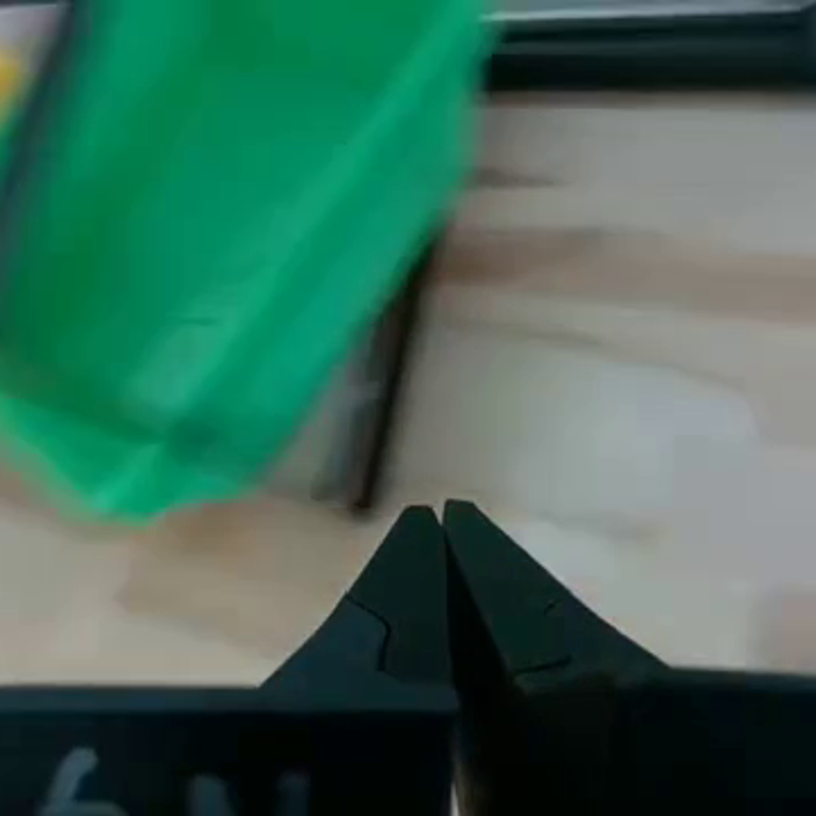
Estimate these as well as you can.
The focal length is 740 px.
gripper cam: up or down to line up with the green basket at [211, 250]? Answer in JSON.
Answer: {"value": "up"}
How far left or right should I steer the arm to line up with the green basket at [211, 250], in m? Answer in JSON. Count right as positive.
Answer: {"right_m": -0.064}
How far forward along the tool axis does the green basket at [211, 250] sit relative to the gripper's fingertips, in m? Answer in JSON.
Answer: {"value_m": 0.179}
